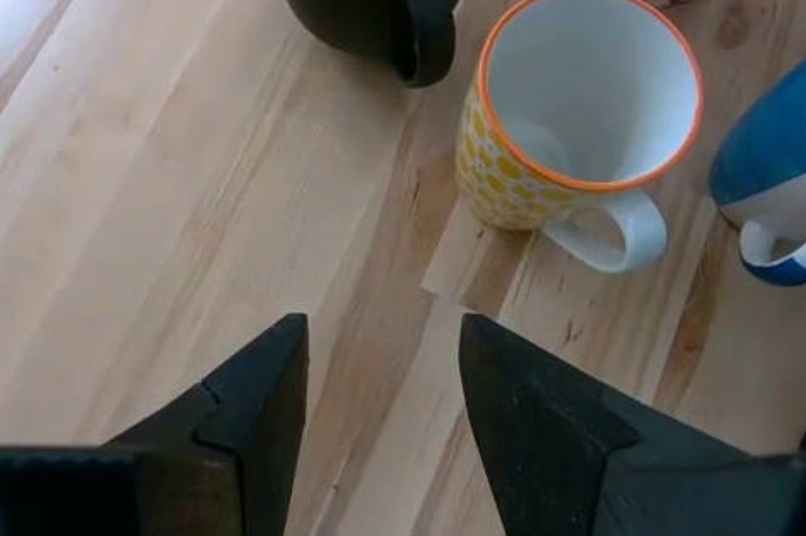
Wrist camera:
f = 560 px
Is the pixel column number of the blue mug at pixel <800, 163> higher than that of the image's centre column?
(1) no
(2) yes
(2) yes
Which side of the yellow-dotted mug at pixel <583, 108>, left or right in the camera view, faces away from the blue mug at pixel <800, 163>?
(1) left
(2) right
(1) left
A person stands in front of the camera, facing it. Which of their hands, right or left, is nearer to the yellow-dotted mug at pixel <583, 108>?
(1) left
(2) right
(1) left
